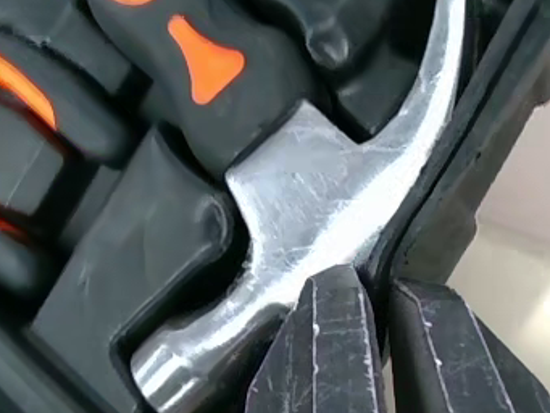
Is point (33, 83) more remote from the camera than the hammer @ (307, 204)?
Yes.
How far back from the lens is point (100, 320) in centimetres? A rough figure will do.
14 cm.
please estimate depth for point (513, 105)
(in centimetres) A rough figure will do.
10 cm.
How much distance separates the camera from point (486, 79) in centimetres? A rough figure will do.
10 cm.
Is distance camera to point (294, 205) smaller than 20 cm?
Yes.
